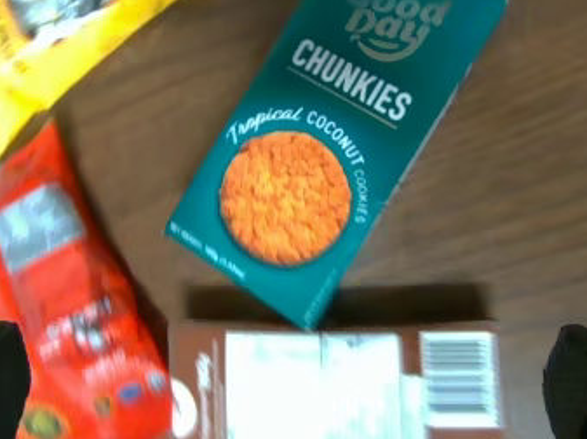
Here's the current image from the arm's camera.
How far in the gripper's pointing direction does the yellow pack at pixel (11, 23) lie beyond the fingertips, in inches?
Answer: 8.7 inches.
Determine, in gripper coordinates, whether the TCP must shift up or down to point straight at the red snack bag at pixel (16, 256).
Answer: Down.
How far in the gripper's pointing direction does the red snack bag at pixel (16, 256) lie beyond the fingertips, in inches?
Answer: 6.1 inches.
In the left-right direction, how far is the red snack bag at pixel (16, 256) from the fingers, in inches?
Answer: 5.1 inches left.
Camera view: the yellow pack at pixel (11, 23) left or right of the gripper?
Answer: Left.
